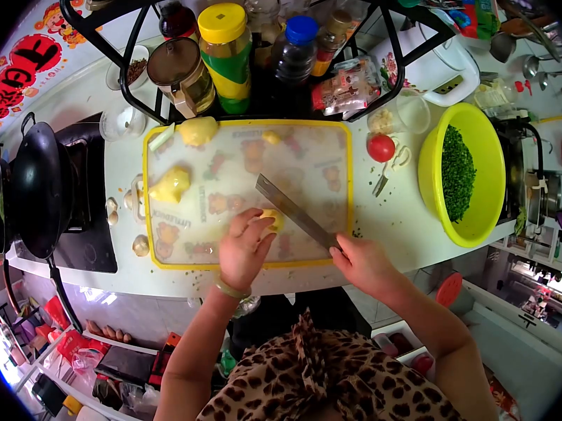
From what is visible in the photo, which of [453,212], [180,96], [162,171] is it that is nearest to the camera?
[180,96]

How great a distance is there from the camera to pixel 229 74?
0.238 meters

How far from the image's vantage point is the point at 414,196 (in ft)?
1.521

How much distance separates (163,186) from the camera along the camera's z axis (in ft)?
1.146

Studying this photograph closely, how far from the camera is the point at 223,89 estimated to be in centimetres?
27.4

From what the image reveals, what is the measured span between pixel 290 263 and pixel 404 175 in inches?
13.21

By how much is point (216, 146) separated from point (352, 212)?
1.010 feet

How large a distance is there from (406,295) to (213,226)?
1.203 feet

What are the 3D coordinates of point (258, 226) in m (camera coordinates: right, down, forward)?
(-0.035, 0.025, 0.339)

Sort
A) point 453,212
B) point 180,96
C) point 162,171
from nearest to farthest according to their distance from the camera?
point 180,96, point 162,171, point 453,212

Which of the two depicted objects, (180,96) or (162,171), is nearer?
(180,96)

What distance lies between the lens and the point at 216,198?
0.404 meters

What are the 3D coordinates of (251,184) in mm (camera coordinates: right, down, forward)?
(-58, -50, 411)

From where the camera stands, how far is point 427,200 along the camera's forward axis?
0.461 m

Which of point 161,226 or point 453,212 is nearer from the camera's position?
point 161,226

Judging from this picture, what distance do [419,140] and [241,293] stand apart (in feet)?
1.748

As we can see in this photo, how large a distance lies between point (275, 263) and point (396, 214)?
12.21 inches

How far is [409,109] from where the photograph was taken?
1.384 ft

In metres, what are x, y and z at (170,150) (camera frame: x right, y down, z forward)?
(-0.222, -0.120, 0.381)

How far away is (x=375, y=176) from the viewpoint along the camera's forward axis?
45.1 centimetres

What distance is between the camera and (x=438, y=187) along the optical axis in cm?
33.9

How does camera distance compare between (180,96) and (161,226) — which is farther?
(161,226)

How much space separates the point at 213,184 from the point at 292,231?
0.183 metres
